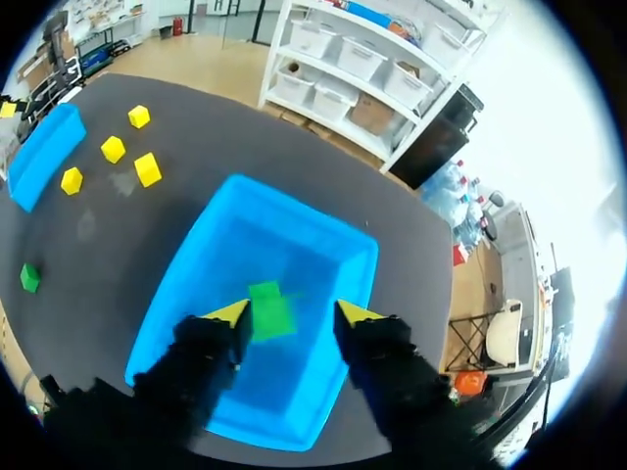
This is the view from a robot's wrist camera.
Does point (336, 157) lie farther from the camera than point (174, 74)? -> no
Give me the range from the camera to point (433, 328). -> about 26.3 cm
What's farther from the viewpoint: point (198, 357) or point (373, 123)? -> point (373, 123)
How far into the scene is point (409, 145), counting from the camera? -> about 120.9 cm
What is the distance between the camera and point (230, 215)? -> about 23.5 cm
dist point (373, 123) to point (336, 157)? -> about 126.6 cm
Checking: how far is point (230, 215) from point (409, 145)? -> about 139.5 cm
